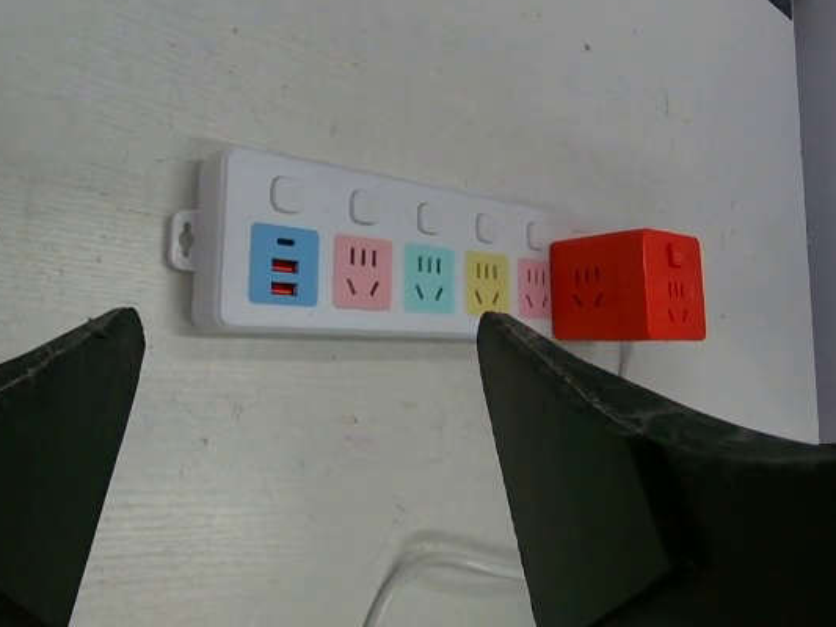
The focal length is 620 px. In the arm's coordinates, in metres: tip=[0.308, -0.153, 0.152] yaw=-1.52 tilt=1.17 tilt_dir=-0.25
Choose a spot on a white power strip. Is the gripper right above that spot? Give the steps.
White power strip: pixel (305, 246)
Where the gripper would land: (132, 345)
Offset right in the image: about 0.062 m
Offset up in the image: about 0.044 m
Image right, in the arm's axes = (cos(yaw), sin(yaw)) = (cos(-1.52), sin(-1.52)) = (0.051, -0.999)
Image up, in the arm's axes = (-sin(yaw), cos(yaw)) = (0.999, 0.051)
Move = offset right * image right + offset up * image up = 0.062 * (0.051, -0.999) + 0.044 * (0.999, 0.051) = (0.047, -0.060) m
New position = tip + move = (0.308, -0.153) + (0.047, -0.060) = (0.355, -0.213) m
Length of the move = sqrt(0.047^2 + (-0.060)^2) = 0.076 m
Lined up (within 0.02 m)? 0.076 >= 0.02, so no
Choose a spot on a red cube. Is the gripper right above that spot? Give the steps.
Red cube: pixel (626, 286)
Where the gripper would land: (132, 345)
Offset right in the image: about 0.231 m
Offset up in the image: about 0.034 m
Image right, in the arm's axes = (cos(yaw), sin(yaw)) = (cos(-1.52), sin(-1.52)) = (0.051, -0.999)
Image up, in the arm's axes = (-sin(yaw), cos(yaw)) = (0.999, 0.051)
Move = offset right * image right + offset up * image up = 0.231 * (0.051, -0.999) + 0.034 * (0.999, 0.051) = (0.046, -0.229) m
New position = tip + move = (0.308, -0.153) + (0.046, -0.229) = (0.354, -0.382) m
Length of the move = sqrt(0.046^2 + (-0.229)^2) = 0.234 m
Lined up (within 0.02 m)? 0.234 >= 0.02, so no
